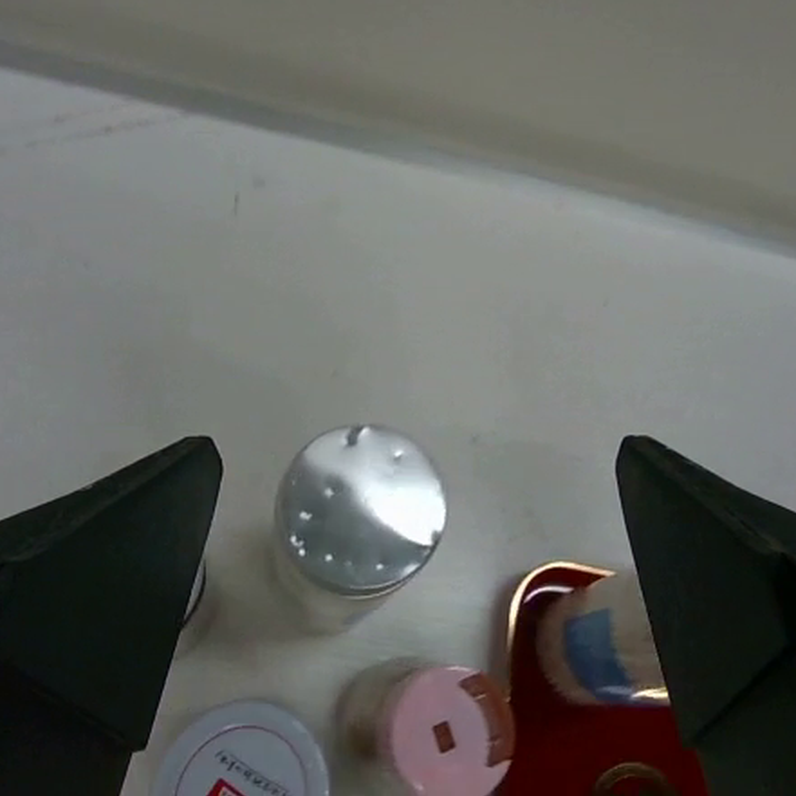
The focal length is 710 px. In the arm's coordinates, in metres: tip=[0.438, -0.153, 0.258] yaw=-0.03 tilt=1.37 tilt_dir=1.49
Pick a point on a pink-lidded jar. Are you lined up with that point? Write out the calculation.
Pink-lidded jar: pixel (443, 726)
Going straight down, the gripper lands at: (352, 551)
Gap right in the picture ≈ 0.041 m
Gap up in the picture ≈ -0.049 m
Picture right, in the arm's axes = (cos(yaw), sin(yaw)) = (cos(-0.03), sin(-0.03)) = (1.000, -0.030)
Picture up, in the arm's axes = (-sin(yaw), cos(yaw)) = (0.030, 1.000)
Move = gap right × picture right + gap up × picture up = 0.041 × (1.000, -0.030) + (-0.049) × (0.030, 1.000) = (0.040, -0.050) m
Goal = tip + move = (0.438, -0.153) + (0.040, -0.050) = (0.478, -0.203) m
Distance to move = √(0.040² + (-0.050)²) = 0.064 m
Lined up (within 0.02 m)? 0.064 ≥ 0.02, so no
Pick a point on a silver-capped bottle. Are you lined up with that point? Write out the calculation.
Silver-capped bottle: pixel (358, 506)
Going straight down, the gripper lands at: (352, 551)
Gap right in the picture ≈ 0.001 m
Gap up in the picture ≈ 0.015 m
Picture right, in the arm's axes = (cos(yaw), sin(yaw)) = (cos(-0.03), sin(-0.03)) = (1.000, -0.030)
Picture up, in the arm's axes = (-sin(yaw), cos(yaw)) = (0.030, 1.000)
Move = gap right × picture right + gap up × picture up = 0.001 × (1.000, -0.030) + 0.015 × (0.030, 1.000) = (0.001, 0.015) m
Goal = tip + move = (0.438, -0.153) + (0.001, 0.015) = (0.439, -0.138) m
Distance to move = √(0.001² + 0.015²) = 0.015 m
Lined up (within 0.02 m)? 0.015 < 0.02, so yes
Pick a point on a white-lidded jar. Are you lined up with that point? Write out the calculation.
White-lidded jar: pixel (244, 753)
Going straight down, the gripper lands at: (352, 551)
Gap right in the picture ≈ -0.026 m
Gap up in the picture ≈ -0.058 m
Picture right, in the arm's axes = (cos(yaw), sin(yaw)) = (cos(-0.03), sin(-0.03)) = (1.000, -0.030)
Picture up, in the arm's axes = (-sin(yaw), cos(yaw)) = (0.030, 1.000)
Move = gap right × picture right + gap up × picture up = -0.026 × (1.000, -0.030) + (-0.058) × (0.030, 1.000) = (-0.028, -0.057) m
Goal = tip + move = (0.438, -0.153) + (-0.028, -0.057) = (0.410, -0.210) m
Distance to move = √((-0.028)² + (-0.057)²) = 0.064 m
Lined up (within 0.02 m)? 0.064 ≥ 0.02, so no
